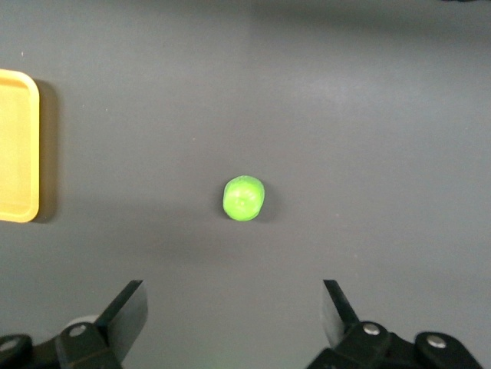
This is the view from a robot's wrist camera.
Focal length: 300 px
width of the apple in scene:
0.07 metres
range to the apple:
0.48 metres
